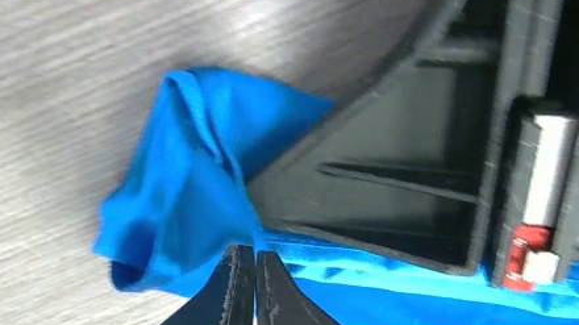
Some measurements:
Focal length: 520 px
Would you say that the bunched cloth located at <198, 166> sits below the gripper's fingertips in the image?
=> No.
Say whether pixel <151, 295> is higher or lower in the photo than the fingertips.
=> Lower.
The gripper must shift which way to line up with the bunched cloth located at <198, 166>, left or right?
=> Left.
